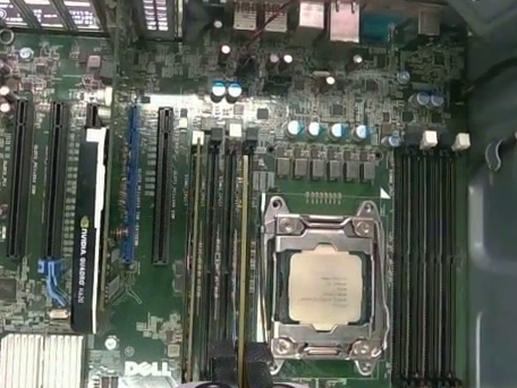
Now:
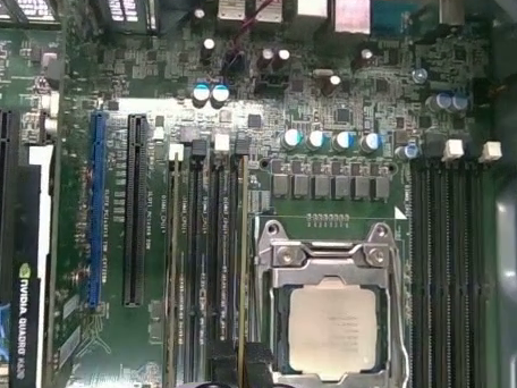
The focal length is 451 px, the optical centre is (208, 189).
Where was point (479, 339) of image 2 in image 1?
[450, 301]
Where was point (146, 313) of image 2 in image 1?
[171, 271]
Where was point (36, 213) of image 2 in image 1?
[94, 179]
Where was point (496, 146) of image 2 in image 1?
[465, 137]
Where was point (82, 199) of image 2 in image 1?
[123, 172]
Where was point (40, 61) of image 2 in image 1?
[86, 62]
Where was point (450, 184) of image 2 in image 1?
[427, 168]
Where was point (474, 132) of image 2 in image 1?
[450, 125]
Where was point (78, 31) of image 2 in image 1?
[125, 39]
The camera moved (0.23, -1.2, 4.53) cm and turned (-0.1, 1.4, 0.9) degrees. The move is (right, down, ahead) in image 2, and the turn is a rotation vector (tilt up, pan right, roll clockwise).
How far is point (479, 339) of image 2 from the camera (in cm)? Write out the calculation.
In image 1: (450, 301)
Lens distortion: small
Without the rotation = (450, 301) rotated by (0.1, -1.4, -0.9) degrees = (438, 295)
Disparity in y = 295 − 339 = -44 px
Pixels from centre = 295 − 189 = 106 px
Depth = (focal length × move down − pixels from centre × move ahead) / disparity = (451 × (-1.2) − 106 × 4.53) / (-44) = (-541.2 − 480.18) / (-44) = -1021.38 / (-44) = 23.2 cm
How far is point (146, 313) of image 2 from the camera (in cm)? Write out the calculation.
In image 1: (171, 271)
Lens distortion: small
Without the rotation = (171, 271) rotated by (0.1, -1.4, -0.9) degrees = (161, 271)
Disparity in y = 271 − 313 = -42 px
Pixels from centre = 271 − 189 = 82 px
Depth = (focal length × move down − pixels from centre × move ahead) / disparity = (451 × (-1.2) − 82 × 4.53) / (-42) = (-541.2 − 371.46) / (-42) = -912.66 / (-42) = 21.7 cm
